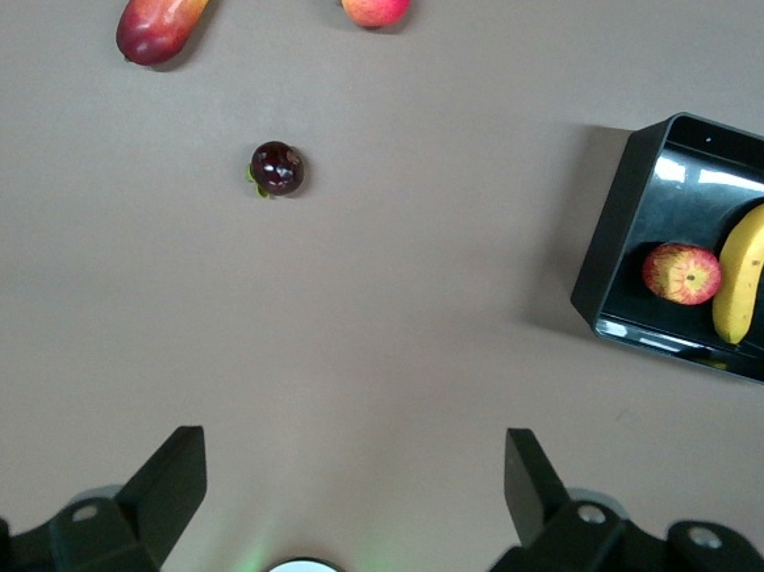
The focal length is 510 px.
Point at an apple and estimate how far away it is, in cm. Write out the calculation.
Location: (680, 272)
Edge pixels: (672, 302), (691, 244)
Apparent size = sqrt((691 - 672)^2 + (302 - 244)^2) = 61 px
Actual size ≈ 6.7 cm
Distance from the camera = focal length * actual size / apparent size = 510 * 6.7 / 61 = 56.0 cm
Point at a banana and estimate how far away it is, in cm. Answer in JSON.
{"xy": [751, 264], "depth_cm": 58.5}
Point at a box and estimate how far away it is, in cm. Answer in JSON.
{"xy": [620, 232], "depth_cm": 55.0}
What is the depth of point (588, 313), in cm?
56.8
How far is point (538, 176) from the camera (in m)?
0.611
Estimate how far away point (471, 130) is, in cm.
60.1
